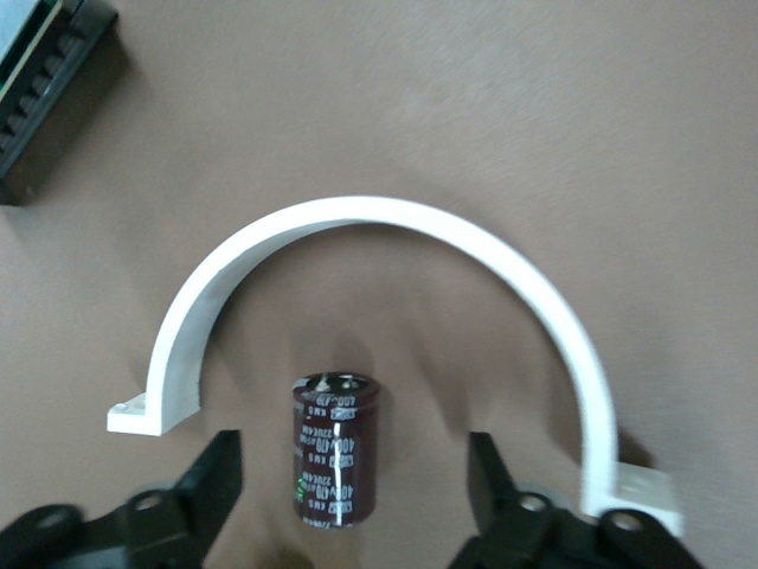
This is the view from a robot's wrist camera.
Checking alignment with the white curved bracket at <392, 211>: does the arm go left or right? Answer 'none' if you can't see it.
right
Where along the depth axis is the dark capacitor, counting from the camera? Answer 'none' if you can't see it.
0.147 m
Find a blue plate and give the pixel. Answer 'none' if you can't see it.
none
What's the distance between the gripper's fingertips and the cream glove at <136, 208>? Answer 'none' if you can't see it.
none
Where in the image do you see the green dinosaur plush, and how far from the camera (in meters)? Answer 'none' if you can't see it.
none
